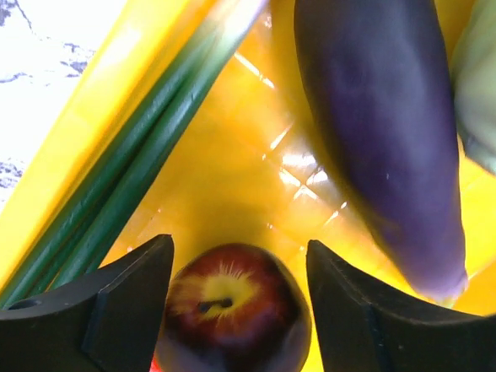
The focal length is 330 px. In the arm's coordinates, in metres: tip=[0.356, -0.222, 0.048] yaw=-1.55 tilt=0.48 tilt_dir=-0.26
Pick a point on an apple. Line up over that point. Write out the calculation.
Apple: pixel (234, 339)
Spot straight below the gripper: (237, 248)
Offset right in the picture ≈ -0.005 m
Offset up in the picture ≈ -0.010 m
Picture right, in the arm's axes = (cos(yaw), sin(yaw)) = (cos(-1.55), sin(-1.55)) = (0.021, -1.000)
Picture up, in the arm's axes = (-sin(yaw), cos(yaw)) = (1.000, 0.021)
Move = offset right × picture right + offset up × picture up = -0.005 × (0.021, -1.000) + (-0.010) × (1.000, 0.021) = (-0.010, 0.005) m
Goal = tip + move = (0.356, -0.222) + (-0.010, 0.005) = (0.346, -0.217) m
Length of the move = √((-0.010)² + 0.005²) = 0.011 m
Lined up before moving (within 0.02 m)? 0.011 < 0.02, so yes
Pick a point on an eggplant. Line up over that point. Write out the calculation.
Eggplant: pixel (373, 59)
Spot straight below the gripper: (237, 248)
Offset right in the picture ≈ 0.045 m
Offset up in the picture ≈ 0.078 m
Picture right, in the arm's axes = (cos(yaw), sin(yaw)) = (cos(-1.55), sin(-1.55)) = (0.021, -1.000)
Picture up, in the arm's axes = (-sin(yaw), cos(yaw)) = (1.000, 0.021)
Move = offset right × picture right + offset up × picture up = 0.045 × (0.021, -1.000) + 0.078 × (1.000, 0.021) = (0.079, -0.043) m
Goal = tip + move = (0.356, -0.222) + (0.079, -0.043) = (0.435, -0.265) m
Length of the move = √(0.079² + (-0.043)²) = 0.090 m
Lined up before moving (within 0.02 m)? 0.090 ≥ 0.02, so no
